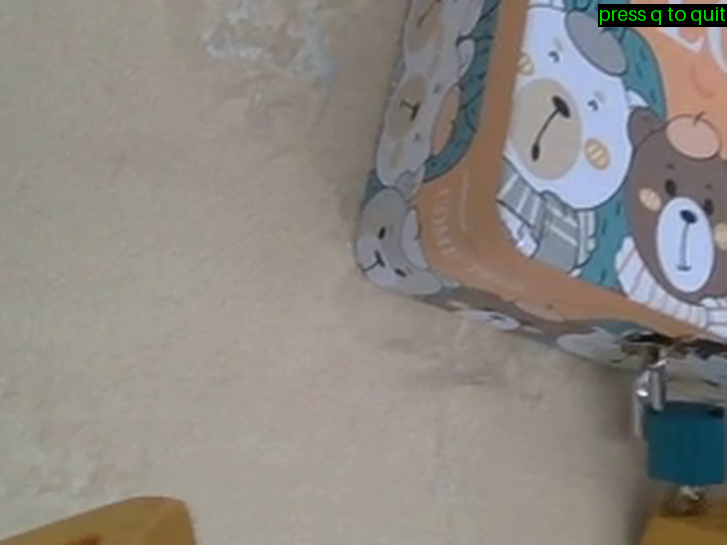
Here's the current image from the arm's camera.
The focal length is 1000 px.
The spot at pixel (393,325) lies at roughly 0.301 metres from the camera.
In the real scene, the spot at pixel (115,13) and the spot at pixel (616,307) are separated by 0.155 metres, point to point.
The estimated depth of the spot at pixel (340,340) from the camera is 0.292 metres.
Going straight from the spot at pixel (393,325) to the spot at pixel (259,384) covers 0.046 metres.
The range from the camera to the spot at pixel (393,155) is 0.292 metres.
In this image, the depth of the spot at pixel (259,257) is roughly 0.282 metres.
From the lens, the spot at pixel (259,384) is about 0.278 metres away.
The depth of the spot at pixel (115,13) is 0.270 metres.
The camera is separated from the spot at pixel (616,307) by 0.260 metres.
